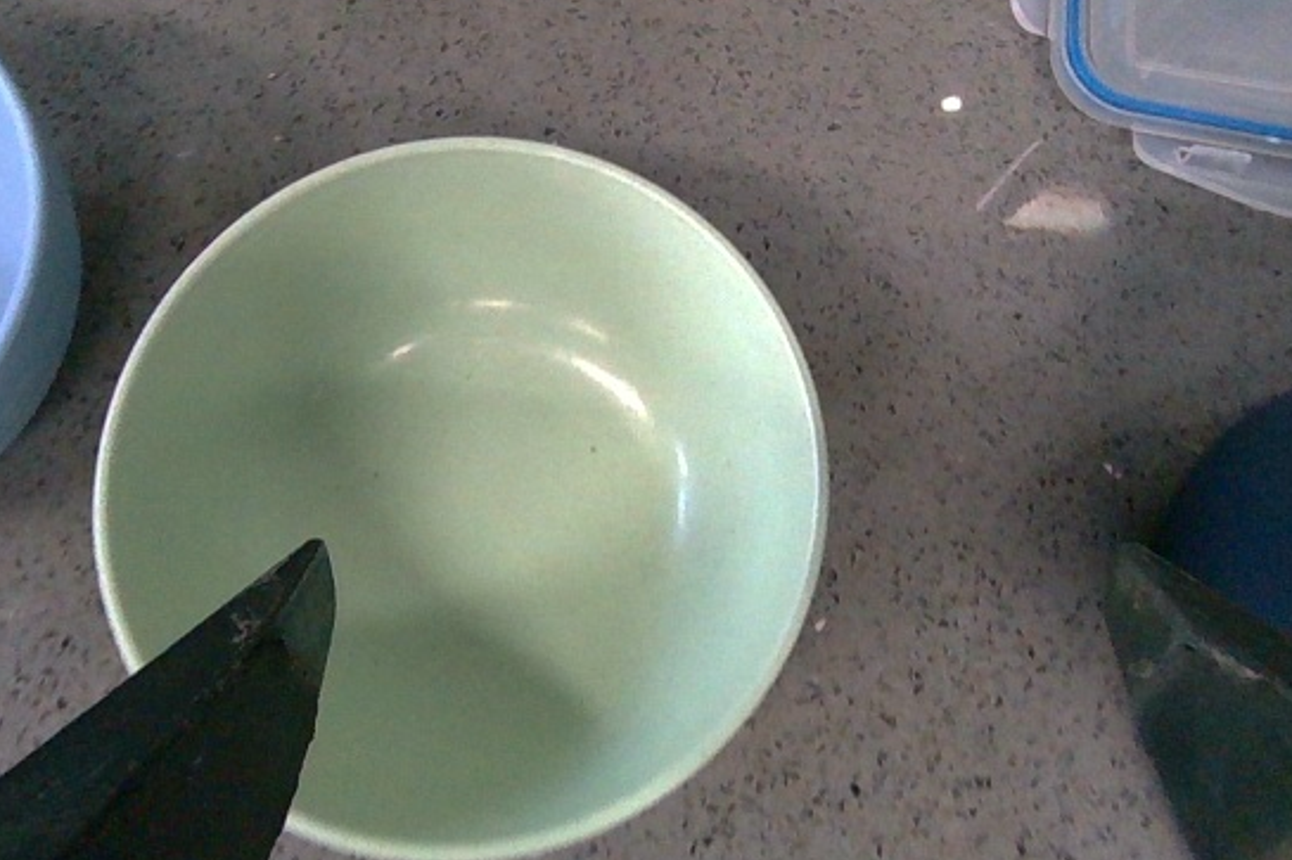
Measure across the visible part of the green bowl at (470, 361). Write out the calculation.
Physical span ≈ 13.1 cm
Opposite edges: (215, 242), (719, 746)
Span in pixels = sqrt((719 - 215)^2 + (746 - 242)^2) = 713 px
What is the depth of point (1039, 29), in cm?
26.5
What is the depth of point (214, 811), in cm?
7.6
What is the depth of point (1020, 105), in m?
0.267
